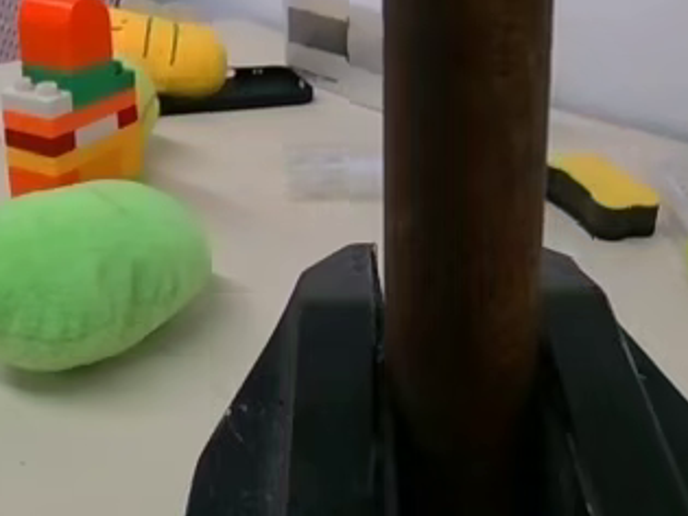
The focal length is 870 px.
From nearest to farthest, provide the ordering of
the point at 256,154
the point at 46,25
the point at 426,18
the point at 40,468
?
the point at 426,18 < the point at 40,468 < the point at 46,25 < the point at 256,154

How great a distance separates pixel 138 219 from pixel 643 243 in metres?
0.265

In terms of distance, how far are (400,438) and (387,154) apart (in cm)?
2.2

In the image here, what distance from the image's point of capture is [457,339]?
0.065 meters

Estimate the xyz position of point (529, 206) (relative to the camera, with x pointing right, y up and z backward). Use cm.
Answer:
(1.4, 0.4, -6.3)

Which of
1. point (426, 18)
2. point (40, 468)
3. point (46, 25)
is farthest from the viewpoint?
point (46, 25)

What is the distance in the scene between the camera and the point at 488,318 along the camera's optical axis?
0.212ft

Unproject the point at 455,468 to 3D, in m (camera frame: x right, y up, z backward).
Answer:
(0.009, -0.016, -0.068)

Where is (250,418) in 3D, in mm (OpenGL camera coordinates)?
(-7, -13, -69)

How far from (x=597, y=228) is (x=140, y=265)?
248 mm

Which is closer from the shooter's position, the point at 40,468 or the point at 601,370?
the point at 601,370

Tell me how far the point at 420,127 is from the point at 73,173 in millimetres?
376

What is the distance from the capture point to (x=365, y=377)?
68 millimetres

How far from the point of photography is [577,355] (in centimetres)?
7.0

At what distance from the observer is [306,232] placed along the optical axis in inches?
16.90

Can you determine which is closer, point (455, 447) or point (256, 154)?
point (455, 447)

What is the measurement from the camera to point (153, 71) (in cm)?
58.4

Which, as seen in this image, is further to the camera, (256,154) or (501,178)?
(256,154)

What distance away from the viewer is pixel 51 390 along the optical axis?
309mm

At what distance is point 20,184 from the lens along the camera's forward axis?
1.353 feet

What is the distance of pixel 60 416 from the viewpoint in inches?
11.63

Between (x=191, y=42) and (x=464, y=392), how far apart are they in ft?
1.864

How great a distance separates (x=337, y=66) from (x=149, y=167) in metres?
0.216
